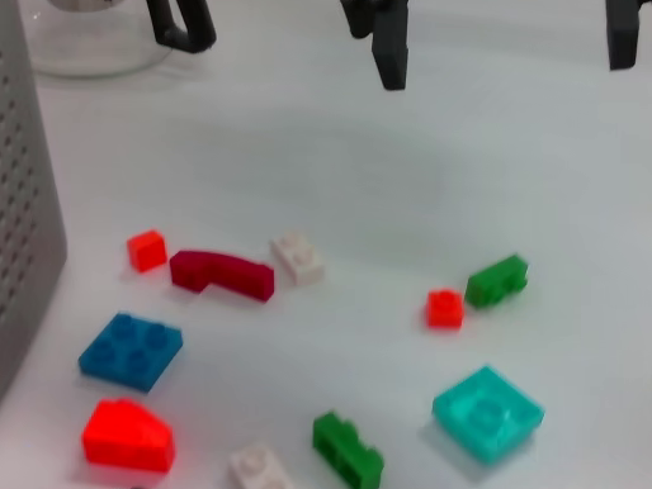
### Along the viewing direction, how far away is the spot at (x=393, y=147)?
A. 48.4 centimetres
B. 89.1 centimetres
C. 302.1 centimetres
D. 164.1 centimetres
A

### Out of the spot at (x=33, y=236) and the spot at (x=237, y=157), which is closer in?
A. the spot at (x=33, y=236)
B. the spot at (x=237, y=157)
A

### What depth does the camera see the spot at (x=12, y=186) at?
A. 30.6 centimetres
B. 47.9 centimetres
A

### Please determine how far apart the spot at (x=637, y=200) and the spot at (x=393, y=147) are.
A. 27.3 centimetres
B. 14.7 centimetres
B

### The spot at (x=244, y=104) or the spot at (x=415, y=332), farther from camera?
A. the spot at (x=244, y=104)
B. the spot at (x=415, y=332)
A

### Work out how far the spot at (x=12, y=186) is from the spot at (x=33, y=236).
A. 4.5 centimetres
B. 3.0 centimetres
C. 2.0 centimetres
B

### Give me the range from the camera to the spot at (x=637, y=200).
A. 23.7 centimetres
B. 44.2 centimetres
B

